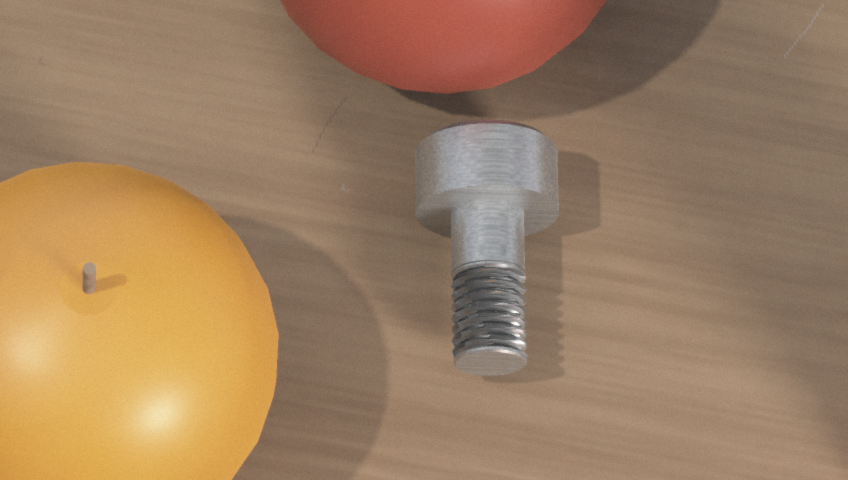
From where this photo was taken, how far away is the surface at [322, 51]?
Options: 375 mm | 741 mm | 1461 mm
741 mm
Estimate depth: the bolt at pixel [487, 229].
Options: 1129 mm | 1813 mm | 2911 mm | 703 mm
703 mm
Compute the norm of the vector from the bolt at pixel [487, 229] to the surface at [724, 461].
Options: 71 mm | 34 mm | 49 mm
71 mm
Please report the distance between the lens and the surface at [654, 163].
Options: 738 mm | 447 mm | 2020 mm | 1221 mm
738 mm
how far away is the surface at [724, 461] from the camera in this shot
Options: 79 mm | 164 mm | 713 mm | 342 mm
713 mm
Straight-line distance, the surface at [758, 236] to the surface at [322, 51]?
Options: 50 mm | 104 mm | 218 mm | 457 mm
104 mm
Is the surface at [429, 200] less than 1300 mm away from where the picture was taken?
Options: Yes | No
Yes
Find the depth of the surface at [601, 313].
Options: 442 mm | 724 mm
724 mm
